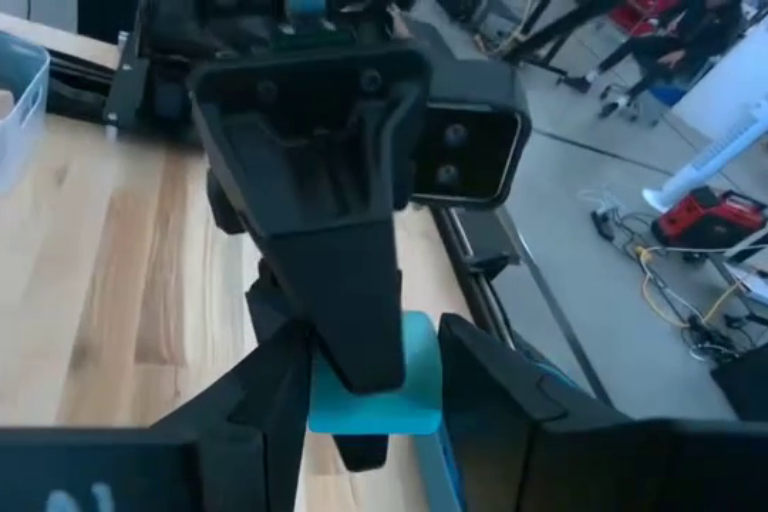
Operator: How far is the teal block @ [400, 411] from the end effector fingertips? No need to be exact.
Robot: 0.02 meters
